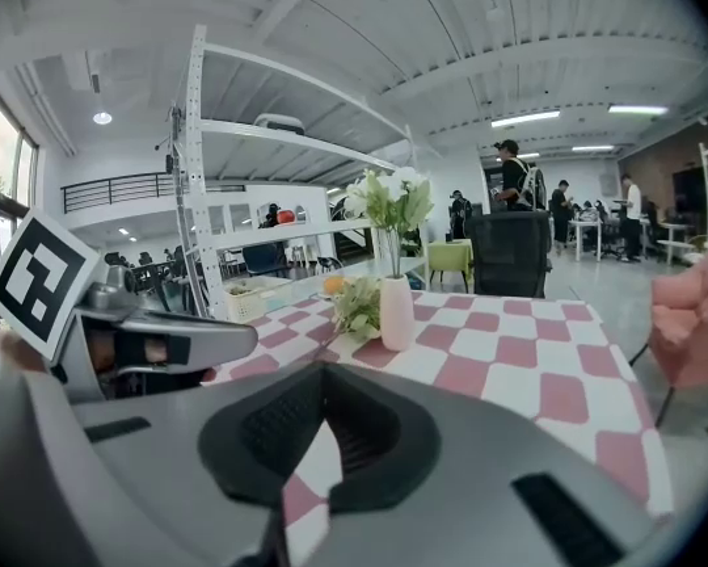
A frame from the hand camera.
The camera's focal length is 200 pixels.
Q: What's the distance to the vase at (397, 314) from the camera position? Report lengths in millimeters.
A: approx. 314 millimeters
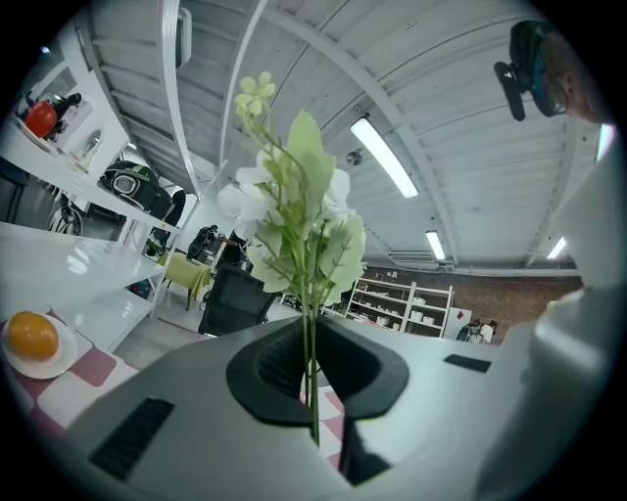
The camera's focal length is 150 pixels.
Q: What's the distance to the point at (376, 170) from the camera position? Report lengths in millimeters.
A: approx. 2008 millimeters
